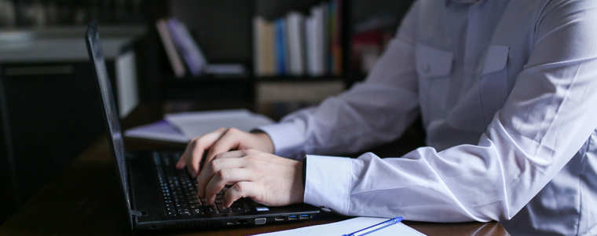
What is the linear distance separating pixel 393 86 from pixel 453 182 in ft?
1.72

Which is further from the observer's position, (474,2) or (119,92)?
(119,92)

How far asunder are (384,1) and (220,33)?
959 millimetres

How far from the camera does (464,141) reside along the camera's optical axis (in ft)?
2.98

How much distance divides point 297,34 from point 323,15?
166mm

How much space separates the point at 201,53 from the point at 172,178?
6.00 feet

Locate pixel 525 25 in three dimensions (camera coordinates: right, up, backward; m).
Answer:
(0.36, 0.15, -0.75)

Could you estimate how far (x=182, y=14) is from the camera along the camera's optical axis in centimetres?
266

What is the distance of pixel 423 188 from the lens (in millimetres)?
623

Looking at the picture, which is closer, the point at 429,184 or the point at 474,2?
the point at 429,184

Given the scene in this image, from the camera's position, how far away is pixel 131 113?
4.36 ft

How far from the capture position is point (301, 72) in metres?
2.53

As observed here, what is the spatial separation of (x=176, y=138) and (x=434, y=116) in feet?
1.92

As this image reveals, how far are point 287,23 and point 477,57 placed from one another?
1.60 metres

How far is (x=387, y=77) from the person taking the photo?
1.14 metres

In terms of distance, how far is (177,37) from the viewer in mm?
2344

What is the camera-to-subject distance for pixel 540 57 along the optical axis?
2.18 ft

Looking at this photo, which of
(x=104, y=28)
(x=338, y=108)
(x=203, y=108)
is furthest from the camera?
(x=104, y=28)

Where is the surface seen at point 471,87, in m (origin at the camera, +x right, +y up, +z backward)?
(0.33, 0.06, -0.88)

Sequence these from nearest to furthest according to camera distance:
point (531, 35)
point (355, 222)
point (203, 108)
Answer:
point (355, 222) < point (531, 35) < point (203, 108)

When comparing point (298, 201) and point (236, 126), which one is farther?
point (236, 126)

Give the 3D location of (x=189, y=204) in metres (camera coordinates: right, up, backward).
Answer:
(-0.14, -0.11, -0.62)

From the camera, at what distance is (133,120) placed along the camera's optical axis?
1.24 meters
